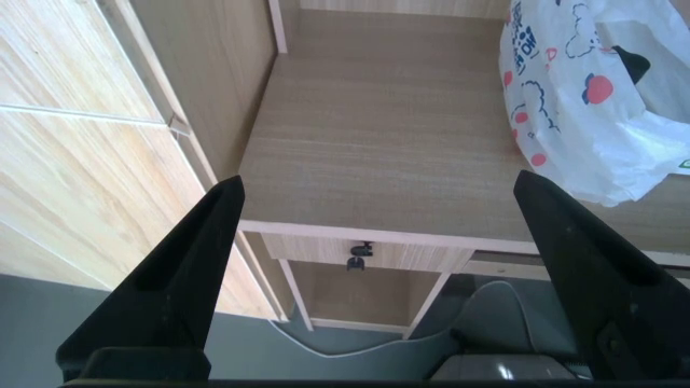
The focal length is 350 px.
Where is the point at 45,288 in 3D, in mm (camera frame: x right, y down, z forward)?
(-913, 279, 1117)

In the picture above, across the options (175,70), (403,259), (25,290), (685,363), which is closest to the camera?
(685,363)

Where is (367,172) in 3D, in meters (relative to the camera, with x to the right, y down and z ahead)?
(0.036, -0.033, 0.458)

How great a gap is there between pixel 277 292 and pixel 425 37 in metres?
0.630

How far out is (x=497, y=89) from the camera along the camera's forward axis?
55.3 cm

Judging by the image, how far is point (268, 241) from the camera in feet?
1.621

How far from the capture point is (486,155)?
477 mm

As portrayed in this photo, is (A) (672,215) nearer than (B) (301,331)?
Yes

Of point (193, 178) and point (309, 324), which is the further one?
point (309, 324)

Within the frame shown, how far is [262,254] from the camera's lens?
68.6 centimetres

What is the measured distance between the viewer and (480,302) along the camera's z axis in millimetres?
1051

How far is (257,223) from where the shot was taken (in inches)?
16.54

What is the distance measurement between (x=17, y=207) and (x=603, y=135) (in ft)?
2.659

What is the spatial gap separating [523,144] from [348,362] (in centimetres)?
76.1

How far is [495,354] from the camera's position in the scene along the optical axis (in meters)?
0.972

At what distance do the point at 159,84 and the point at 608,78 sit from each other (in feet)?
1.368

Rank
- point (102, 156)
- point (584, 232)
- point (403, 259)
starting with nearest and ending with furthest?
1. point (584, 232)
2. point (102, 156)
3. point (403, 259)

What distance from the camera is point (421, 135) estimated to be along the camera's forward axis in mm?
496

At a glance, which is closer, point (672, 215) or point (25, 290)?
point (672, 215)

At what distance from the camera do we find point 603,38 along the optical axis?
45.7cm

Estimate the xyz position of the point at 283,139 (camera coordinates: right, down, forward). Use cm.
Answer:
(-7.7, -8.1, 49.0)

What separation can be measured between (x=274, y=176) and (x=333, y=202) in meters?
0.085

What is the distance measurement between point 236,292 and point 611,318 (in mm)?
793
